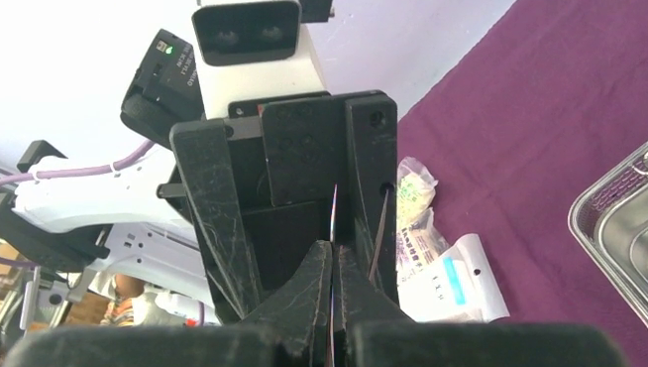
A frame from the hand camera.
[request] From the camera, how far is the spot at <321, 205>?
A) 20.5 cm
B) 5.4 cm
C) 10.5 cm
[reply] A)
[request] From the camera, how far is the spot at <162, 164>?
A) 36.2 cm
B) 18.8 cm
[reply] A)
[request] From the camera, how far is the spot at <9, 141>?
A) 156.6 cm
B) 79.3 cm
[reply] B)
[request] From the camera, how far is the spot at <458, 118>?
A) 62.6 cm
B) 32.5 cm
C) 16.9 cm
[reply] A)
